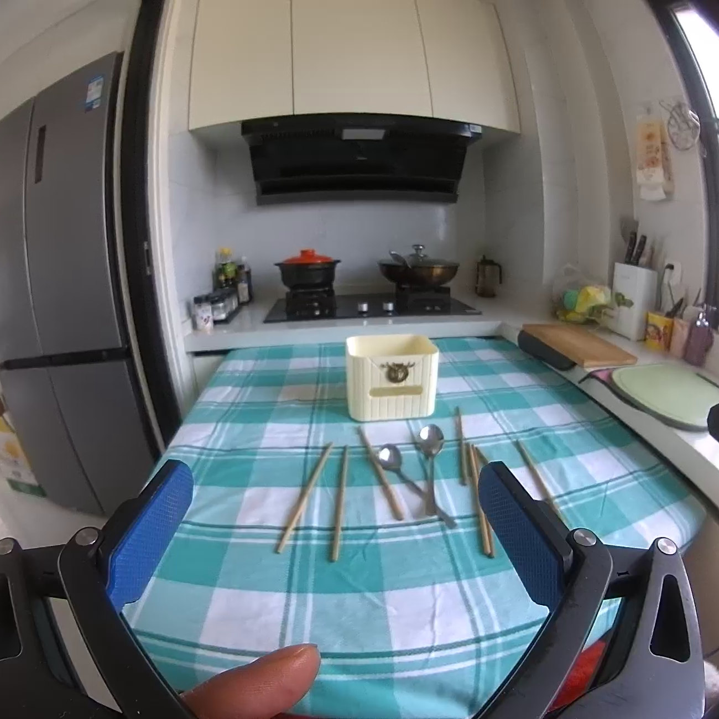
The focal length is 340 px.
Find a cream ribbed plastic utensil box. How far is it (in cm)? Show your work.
Pixel: (390, 370)
Endpoints: (347, 379), (437, 375)
Span in the image = sqrt((437 - 347)^2 + (379 - 375)^2) = 90 px
Real span: about 16.1 cm
Depth = focal length * real span / span in the image = 340 * 16.1 / 90 = 60.8 cm
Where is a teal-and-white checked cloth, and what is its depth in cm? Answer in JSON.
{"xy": [417, 625], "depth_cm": 24.5}
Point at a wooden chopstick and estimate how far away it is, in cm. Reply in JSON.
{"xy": [309, 485], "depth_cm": 45.4}
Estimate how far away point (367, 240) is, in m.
1.48
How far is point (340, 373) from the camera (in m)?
0.83
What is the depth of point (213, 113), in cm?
91.3
